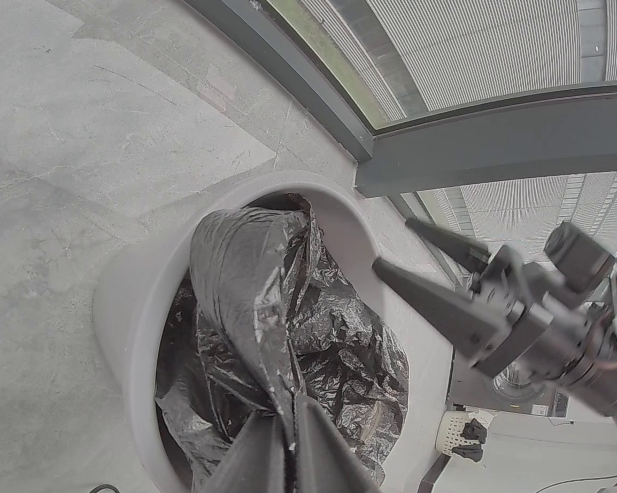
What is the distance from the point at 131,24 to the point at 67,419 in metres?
0.507

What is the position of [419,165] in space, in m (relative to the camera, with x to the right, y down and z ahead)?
(0.257, -0.186, 0.607)

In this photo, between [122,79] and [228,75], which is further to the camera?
[228,75]

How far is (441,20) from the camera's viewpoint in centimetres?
39.1

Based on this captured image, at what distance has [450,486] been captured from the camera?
1.417m

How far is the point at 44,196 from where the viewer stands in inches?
8.36

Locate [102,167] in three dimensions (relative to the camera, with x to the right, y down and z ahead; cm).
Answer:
(-23.4, -9.2, 26.2)

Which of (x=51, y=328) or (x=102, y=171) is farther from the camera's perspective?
(x=102, y=171)

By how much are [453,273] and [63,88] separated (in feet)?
5.802

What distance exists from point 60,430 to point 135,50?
0.480 m

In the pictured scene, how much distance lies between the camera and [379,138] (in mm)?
702

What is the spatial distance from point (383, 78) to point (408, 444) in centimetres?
156.9

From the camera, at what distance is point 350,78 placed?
56.9cm

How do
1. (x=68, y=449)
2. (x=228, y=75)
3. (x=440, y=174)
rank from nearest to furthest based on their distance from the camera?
1. (x=68, y=449)
2. (x=228, y=75)
3. (x=440, y=174)

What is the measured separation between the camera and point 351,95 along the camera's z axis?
612 mm

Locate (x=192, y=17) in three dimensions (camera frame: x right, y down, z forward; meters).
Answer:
(-0.179, -0.374, 0.347)

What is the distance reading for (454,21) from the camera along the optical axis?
1.265 feet

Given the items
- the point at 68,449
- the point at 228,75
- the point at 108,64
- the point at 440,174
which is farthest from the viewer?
the point at 440,174

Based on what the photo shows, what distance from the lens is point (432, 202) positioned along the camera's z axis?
3.414ft

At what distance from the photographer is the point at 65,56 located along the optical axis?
0.699 ft

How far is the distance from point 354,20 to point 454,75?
0.786 feet

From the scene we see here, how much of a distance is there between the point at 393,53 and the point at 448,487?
7.787 feet
